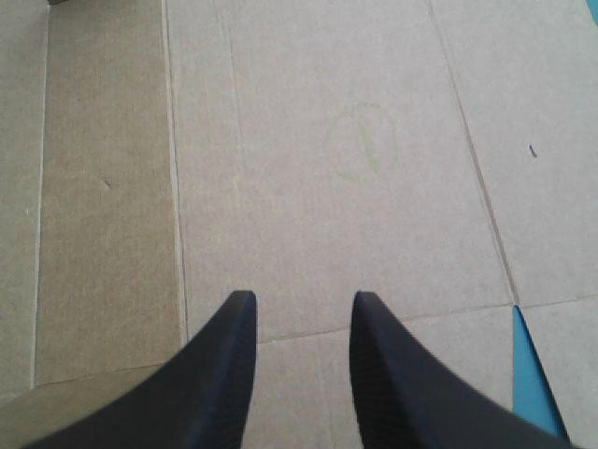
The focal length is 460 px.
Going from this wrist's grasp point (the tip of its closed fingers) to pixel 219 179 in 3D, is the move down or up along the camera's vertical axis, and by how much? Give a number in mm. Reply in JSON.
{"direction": "up", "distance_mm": 47}

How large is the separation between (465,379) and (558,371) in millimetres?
47

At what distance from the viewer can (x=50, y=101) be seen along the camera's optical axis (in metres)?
0.328

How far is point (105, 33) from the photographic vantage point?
1.127 ft

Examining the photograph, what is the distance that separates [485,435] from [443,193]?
0.229 meters

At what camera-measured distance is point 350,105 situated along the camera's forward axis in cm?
30.6

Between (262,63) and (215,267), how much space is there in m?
0.147

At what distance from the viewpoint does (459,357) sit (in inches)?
9.73

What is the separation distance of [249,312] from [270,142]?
20.8 cm

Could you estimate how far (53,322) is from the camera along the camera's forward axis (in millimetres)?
272

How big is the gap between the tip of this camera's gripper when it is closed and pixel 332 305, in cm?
14.4

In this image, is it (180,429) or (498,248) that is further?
(498,248)

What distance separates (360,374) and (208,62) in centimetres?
27.4

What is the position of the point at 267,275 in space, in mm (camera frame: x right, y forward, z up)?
(-18, 272, -43)

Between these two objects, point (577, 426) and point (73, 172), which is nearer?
point (577, 426)

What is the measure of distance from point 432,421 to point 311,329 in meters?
0.197

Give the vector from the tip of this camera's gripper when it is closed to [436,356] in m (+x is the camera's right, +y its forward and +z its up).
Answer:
(0.073, 0.126, -0.050)

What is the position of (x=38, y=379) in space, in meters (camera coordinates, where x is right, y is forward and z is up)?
(-0.145, 0.260, -0.098)

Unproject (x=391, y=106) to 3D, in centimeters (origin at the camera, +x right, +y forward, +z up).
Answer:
(6.1, 30.2, 6.3)

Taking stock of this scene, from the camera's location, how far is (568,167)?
0.279 m

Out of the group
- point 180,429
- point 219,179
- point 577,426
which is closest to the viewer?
point 180,429

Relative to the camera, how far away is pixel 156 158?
0.999 ft

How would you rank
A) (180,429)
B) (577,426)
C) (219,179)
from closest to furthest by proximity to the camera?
1. (180,429)
2. (577,426)
3. (219,179)

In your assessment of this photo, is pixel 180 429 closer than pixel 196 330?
Yes

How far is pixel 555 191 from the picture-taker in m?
0.274

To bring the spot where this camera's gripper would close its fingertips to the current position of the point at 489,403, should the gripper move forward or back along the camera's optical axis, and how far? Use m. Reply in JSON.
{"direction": "back", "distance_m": 0.050}

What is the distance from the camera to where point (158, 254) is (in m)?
0.281
